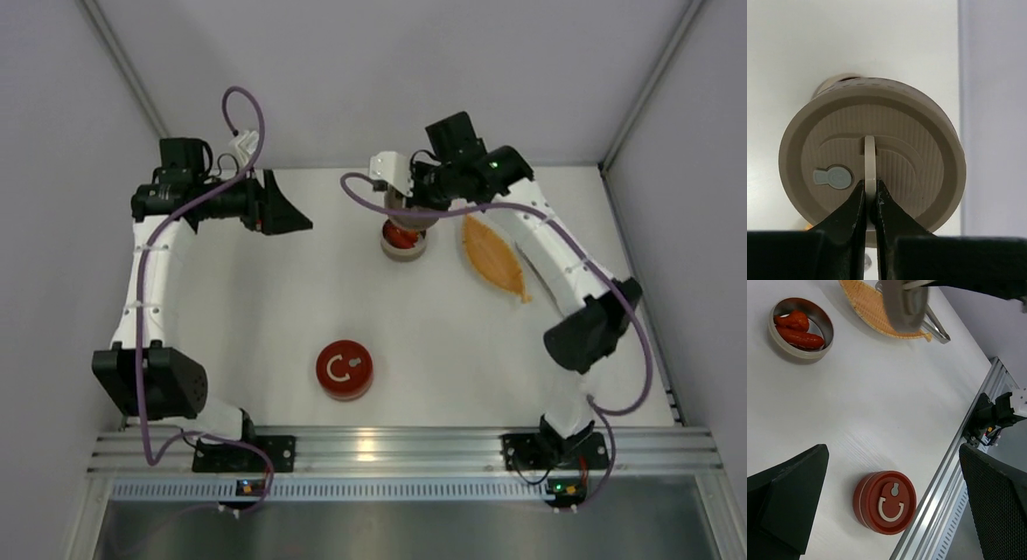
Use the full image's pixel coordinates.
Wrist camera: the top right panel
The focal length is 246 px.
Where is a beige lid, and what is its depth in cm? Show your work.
Pixel: (927, 168)
Opposite edges: (780, 146), (964, 156)
Size in pixels = sqrt((964 - 780)^2 + (156 - 146)^2) = 184 px
Actual size ≈ 10.7 cm
Distance = focal length * actual size / size in pixels = 246 * 10.7 / 184 = 14.3 cm
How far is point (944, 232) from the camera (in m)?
0.581
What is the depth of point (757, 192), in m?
0.366
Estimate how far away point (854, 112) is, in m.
0.136
